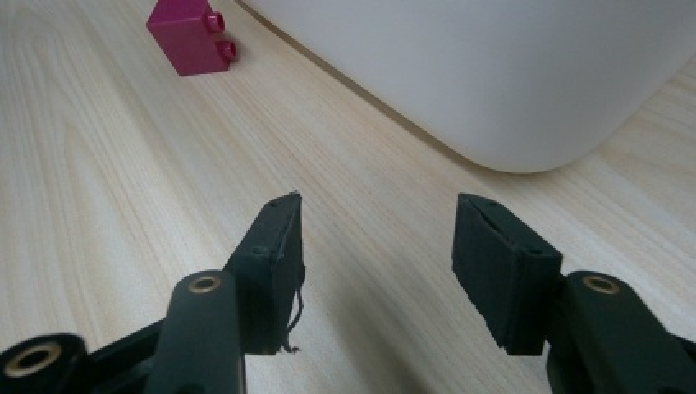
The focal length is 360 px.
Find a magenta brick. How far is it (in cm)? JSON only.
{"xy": [192, 32], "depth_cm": 17.5}
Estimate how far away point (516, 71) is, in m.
0.096
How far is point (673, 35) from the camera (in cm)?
8.3
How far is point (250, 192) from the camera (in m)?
0.152
